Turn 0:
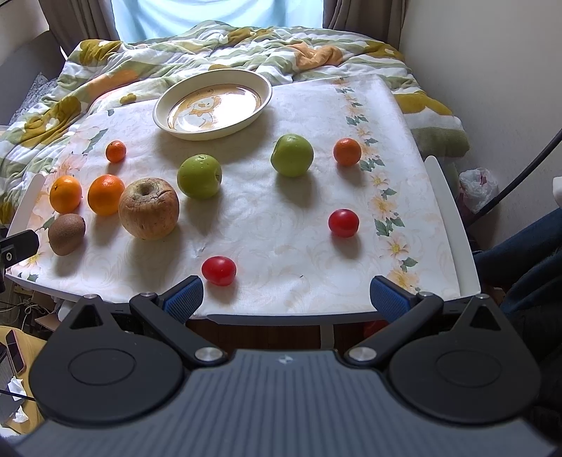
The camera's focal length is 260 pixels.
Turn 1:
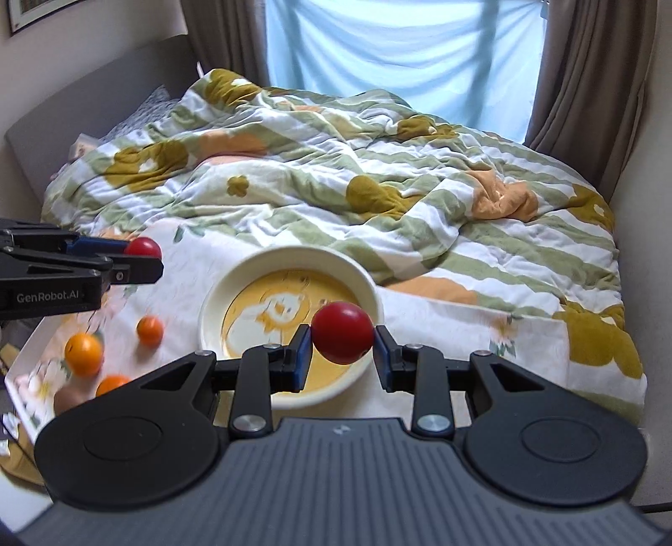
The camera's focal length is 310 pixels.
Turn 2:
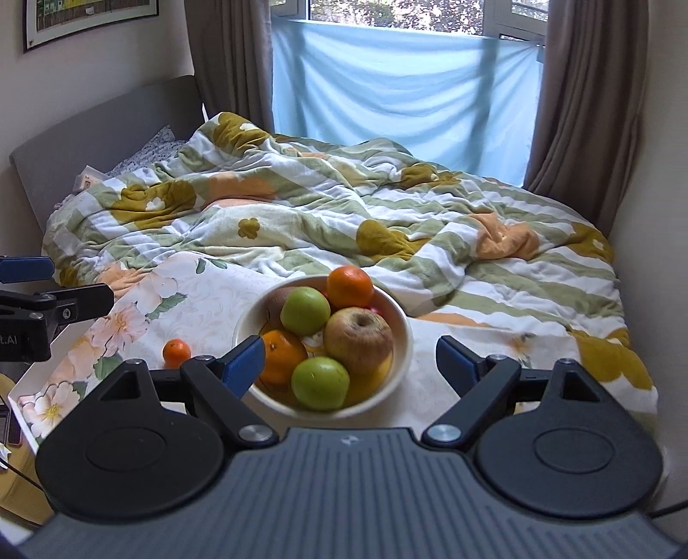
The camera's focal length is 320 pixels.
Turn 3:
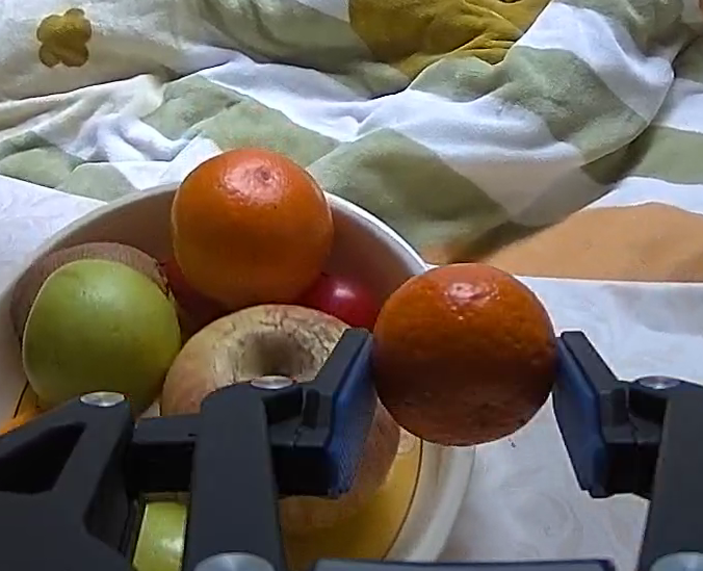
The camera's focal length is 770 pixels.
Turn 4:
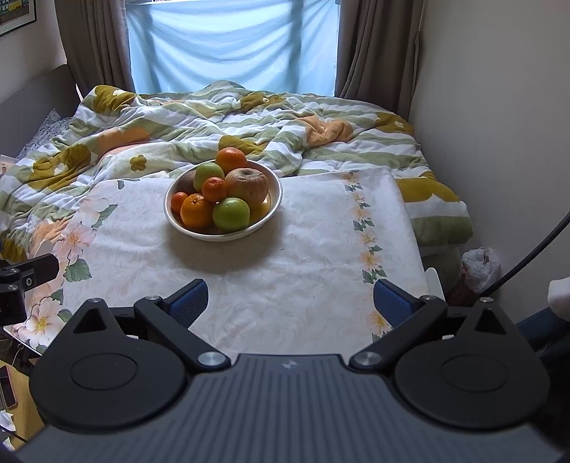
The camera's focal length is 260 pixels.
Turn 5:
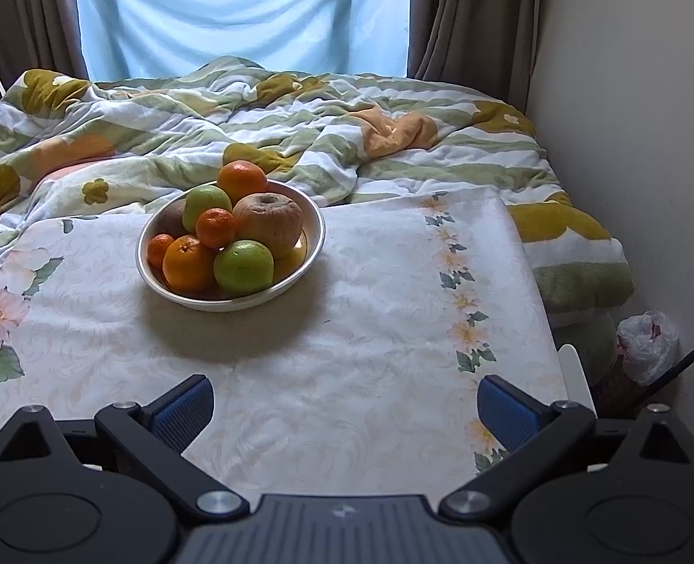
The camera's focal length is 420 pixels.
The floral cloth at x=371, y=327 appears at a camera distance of 15.1 in.
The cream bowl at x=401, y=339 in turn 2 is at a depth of 13.7 in.
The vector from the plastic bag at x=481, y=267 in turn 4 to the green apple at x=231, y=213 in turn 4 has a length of 30.4 in.
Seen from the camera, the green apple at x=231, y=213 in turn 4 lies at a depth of 14.3 in.
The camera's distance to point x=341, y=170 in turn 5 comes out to 33.3 in.
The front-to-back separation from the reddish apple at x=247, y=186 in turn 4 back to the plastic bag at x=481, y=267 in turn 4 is 10.9 in.
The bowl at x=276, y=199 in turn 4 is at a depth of 16.6 in.
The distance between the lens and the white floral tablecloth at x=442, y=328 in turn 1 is 13.4 in.
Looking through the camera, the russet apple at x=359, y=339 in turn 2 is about 11.8 in away.
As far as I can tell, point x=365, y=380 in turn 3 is 5.0 in from the camera.
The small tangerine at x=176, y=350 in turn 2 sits 12.8 in from the camera.
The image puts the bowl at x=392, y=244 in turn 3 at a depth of 10.7 in.
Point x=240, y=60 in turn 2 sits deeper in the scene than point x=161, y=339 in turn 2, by 35.4 in.
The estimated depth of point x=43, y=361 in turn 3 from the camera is 8.9 in.
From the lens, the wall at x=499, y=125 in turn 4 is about 24.4 in away.
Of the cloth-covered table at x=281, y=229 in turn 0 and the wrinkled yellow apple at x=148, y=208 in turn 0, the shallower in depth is the wrinkled yellow apple.
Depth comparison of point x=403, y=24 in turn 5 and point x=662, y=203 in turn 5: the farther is point x=403, y=24 in turn 5.
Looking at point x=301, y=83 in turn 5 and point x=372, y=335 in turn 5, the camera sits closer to point x=372, y=335 in turn 5.
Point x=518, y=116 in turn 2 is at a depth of 46.3 in.
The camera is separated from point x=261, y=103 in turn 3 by 25.5 in.
